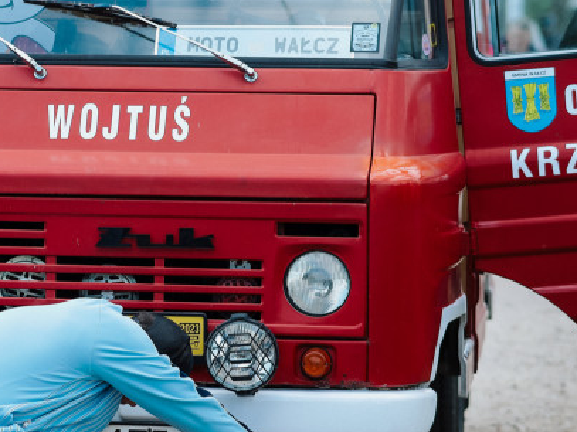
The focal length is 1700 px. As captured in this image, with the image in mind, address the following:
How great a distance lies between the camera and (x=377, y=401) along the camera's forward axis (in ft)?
16.0

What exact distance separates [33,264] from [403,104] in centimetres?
122

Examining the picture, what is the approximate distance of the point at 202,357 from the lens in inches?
195

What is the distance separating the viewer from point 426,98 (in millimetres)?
5303

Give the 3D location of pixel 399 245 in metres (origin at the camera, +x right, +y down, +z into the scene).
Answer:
(0.32, 0.09, 4.96)

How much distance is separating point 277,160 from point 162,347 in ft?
2.43

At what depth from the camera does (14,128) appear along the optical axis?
5129 mm

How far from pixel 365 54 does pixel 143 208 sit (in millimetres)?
887

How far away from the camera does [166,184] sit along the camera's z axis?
4.95 meters

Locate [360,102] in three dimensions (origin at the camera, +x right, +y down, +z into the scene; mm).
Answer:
(216, -342, 5195)

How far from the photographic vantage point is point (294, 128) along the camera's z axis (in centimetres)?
513

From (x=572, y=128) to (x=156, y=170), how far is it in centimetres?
141

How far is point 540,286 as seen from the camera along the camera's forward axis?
5622mm

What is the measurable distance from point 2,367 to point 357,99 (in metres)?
1.42

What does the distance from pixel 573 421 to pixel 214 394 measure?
12.5 feet

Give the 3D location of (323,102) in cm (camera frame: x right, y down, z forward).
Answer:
(11, -34, 520)

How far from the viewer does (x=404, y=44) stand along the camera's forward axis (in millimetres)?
5367

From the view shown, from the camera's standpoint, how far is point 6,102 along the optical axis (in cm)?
518
